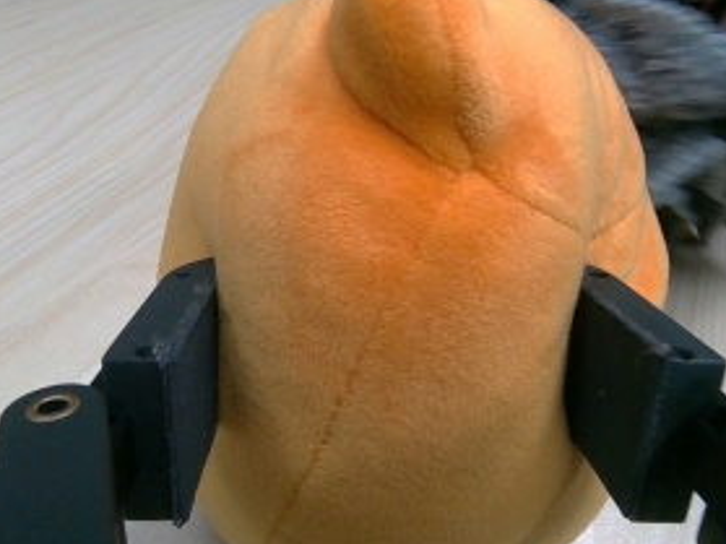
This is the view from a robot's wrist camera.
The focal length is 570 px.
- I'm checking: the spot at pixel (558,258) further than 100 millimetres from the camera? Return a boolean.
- False
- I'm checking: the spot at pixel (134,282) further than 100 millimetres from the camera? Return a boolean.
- True
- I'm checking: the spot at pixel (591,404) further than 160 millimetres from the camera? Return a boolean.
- False
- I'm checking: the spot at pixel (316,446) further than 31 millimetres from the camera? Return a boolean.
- True
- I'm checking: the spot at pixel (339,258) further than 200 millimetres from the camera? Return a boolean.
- False
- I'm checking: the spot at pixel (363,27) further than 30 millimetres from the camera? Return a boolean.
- True
